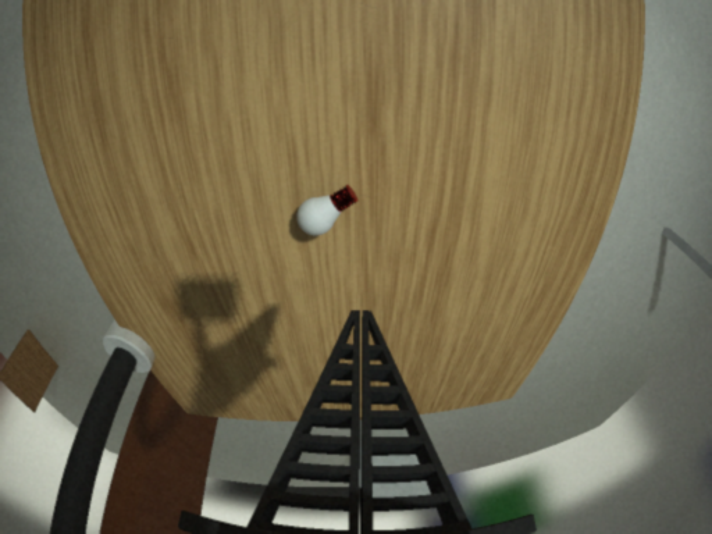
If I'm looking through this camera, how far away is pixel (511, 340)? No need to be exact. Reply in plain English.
Roughly 39cm.
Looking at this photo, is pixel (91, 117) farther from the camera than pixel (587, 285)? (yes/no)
no
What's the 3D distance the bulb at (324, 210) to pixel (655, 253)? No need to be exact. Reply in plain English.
About 226cm, straight-line.
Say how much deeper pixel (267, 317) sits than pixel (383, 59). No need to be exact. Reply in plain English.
Looks like 15cm.
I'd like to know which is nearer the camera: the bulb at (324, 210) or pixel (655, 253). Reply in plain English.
The bulb at (324, 210) is closer.
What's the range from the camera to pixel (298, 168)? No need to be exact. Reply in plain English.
Depth: 23cm.
